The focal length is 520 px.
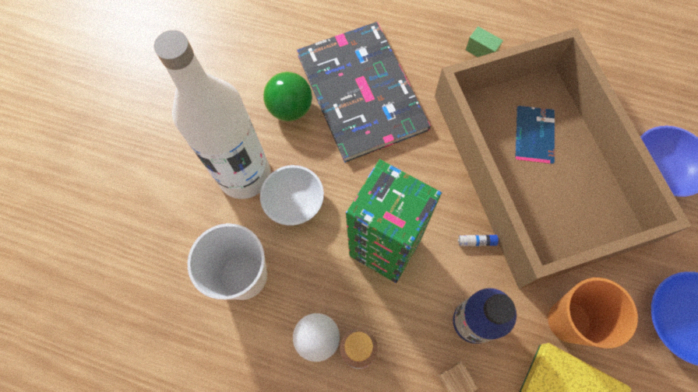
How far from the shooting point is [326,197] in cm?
72.0

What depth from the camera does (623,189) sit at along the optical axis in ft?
2.32

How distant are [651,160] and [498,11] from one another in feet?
1.09

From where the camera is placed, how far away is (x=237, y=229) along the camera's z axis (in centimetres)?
61.5

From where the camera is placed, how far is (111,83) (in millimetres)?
788

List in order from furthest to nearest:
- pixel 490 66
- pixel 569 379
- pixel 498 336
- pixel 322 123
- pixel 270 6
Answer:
pixel 270 6
pixel 322 123
pixel 490 66
pixel 569 379
pixel 498 336

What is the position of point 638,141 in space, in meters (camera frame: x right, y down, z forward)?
(0.366, -0.069, 0.657)

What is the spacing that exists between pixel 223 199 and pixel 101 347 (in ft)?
0.79

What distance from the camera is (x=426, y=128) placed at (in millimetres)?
745

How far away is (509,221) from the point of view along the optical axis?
2.077 feet

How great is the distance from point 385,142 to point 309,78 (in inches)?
5.94

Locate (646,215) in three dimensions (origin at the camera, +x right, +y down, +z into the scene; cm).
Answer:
(38.7, 2.5, 67.5)

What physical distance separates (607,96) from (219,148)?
19.63 inches

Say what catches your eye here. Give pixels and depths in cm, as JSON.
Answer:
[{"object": "bowl", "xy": [675, 157], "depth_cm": 72.5}, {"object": "cup", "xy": [594, 314], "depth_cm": 64.2}, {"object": "ball", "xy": [316, 337], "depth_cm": 60.3}]

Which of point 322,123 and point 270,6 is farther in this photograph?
point 270,6

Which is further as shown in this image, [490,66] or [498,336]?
[490,66]

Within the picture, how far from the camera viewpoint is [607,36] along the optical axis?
79.8 centimetres

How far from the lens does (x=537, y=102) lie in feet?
2.49
